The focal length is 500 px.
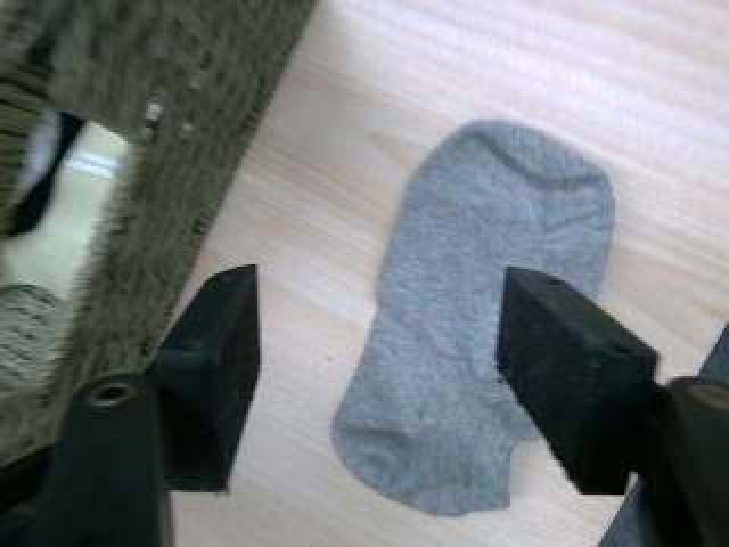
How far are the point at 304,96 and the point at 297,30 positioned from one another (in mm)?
25

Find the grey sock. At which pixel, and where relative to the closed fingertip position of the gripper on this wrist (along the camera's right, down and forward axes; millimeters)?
(481, 317), offset (42, 10, 79)

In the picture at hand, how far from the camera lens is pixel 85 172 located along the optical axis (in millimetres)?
184

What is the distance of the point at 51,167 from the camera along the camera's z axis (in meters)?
0.182

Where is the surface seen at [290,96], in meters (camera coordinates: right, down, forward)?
(-0.030, -0.071, 0.198)

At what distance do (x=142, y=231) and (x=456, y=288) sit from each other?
0.114m

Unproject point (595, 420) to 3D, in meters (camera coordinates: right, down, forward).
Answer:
(0.033, 0.021, 0.073)

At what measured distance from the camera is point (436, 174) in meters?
0.191

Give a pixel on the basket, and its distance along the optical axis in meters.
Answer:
(137, 137), 0.131 meters

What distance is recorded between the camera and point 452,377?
0.636 ft

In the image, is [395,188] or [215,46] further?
[395,188]

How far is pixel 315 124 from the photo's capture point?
197 millimetres

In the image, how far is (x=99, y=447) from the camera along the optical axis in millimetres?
56

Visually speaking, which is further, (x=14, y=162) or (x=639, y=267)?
(x=639, y=267)

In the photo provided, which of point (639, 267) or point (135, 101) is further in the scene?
point (639, 267)

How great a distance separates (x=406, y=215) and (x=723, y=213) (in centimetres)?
11.1

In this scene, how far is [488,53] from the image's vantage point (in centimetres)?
18.8

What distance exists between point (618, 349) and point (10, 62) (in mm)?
114

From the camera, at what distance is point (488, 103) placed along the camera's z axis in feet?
0.619
